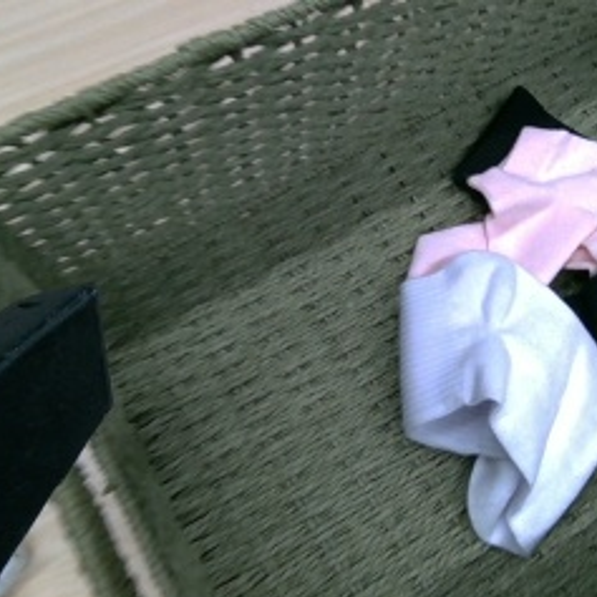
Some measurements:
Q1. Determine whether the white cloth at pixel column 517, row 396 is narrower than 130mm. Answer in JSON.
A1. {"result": true}

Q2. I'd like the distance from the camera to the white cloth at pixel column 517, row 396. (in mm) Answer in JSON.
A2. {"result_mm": 228}

